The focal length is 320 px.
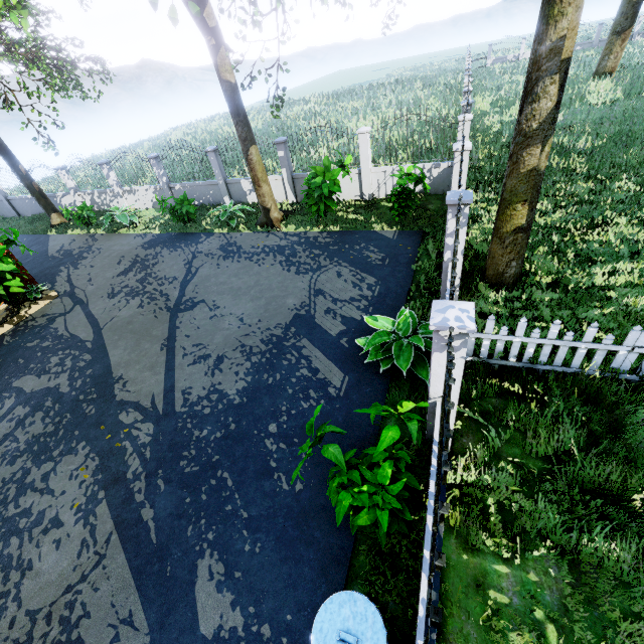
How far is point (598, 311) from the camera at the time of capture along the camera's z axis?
5.81 meters

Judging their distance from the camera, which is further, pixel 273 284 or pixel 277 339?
pixel 273 284

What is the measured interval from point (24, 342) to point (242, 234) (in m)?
7.44

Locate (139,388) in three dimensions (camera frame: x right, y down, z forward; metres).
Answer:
(-3.94, 1.44, 6.95)

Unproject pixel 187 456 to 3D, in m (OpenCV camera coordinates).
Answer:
(-2.30, 2.30, 5.51)

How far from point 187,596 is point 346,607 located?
2314 millimetres

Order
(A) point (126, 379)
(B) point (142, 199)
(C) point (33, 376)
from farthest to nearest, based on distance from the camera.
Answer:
(B) point (142, 199) → (C) point (33, 376) → (A) point (126, 379)

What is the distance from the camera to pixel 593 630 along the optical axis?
10.7 ft

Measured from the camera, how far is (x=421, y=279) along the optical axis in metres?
8.12

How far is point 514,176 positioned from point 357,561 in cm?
664

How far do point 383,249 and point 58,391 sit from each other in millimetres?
9085

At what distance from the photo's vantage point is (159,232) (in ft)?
46.8

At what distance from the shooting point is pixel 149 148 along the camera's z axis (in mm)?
29094

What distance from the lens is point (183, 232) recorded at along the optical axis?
13.7m

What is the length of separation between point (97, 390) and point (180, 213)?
8.50 m

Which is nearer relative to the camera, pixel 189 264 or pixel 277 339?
pixel 277 339

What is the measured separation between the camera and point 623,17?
60.7 feet

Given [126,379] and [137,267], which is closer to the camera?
[126,379]

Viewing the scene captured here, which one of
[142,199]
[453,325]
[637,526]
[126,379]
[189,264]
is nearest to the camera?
[453,325]

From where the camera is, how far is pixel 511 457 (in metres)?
4.67

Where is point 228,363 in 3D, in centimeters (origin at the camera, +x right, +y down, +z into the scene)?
(-205, 92, 709)

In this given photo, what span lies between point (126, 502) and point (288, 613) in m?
3.05

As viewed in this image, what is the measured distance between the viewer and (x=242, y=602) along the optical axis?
388cm
